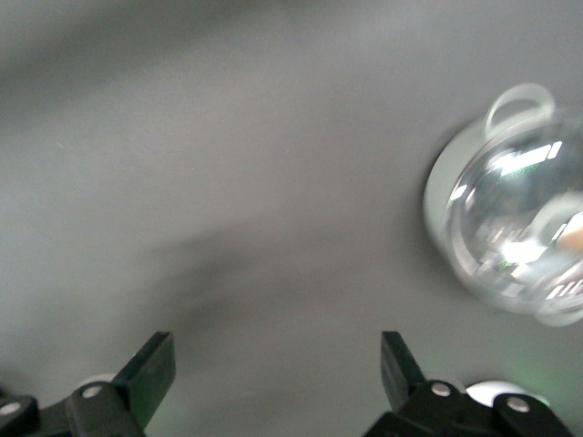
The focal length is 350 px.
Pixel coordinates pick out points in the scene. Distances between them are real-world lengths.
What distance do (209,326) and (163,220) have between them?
0.731ft

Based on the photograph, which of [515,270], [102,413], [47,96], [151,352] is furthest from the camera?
[47,96]

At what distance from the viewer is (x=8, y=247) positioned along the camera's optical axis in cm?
69.2

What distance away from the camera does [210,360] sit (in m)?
0.71

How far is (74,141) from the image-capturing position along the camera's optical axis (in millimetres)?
603

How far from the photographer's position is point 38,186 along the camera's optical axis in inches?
25.18

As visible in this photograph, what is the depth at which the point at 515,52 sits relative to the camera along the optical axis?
47.1 centimetres

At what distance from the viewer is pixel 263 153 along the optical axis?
0.56 meters

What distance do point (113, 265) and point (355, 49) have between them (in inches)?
22.43

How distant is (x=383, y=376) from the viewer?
0.513 feet

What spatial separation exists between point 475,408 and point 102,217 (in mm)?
674

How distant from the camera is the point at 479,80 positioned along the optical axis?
0.49m

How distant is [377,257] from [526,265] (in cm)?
21.2

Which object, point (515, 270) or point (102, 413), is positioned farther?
point (515, 270)

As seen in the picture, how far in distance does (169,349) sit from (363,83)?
46.1 centimetres

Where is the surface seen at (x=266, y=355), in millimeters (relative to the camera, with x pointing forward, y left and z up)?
(682, 53, -263)

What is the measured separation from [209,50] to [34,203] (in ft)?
1.45

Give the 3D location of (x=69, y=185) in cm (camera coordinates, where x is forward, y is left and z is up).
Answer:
(63.0, 40.4, 6.2)

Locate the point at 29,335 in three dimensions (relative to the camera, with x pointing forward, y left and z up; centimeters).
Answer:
(75.6, 57.2, -25.1)

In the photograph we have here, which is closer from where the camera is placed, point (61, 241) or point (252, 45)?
point (252, 45)

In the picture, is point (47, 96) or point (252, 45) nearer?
point (252, 45)

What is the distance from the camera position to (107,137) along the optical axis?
59.2 centimetres

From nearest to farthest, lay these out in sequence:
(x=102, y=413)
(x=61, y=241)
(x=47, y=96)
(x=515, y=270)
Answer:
(x=102, y=413)
(x=515, y=270)
(x=47, y=96)
(x=61, y=241)
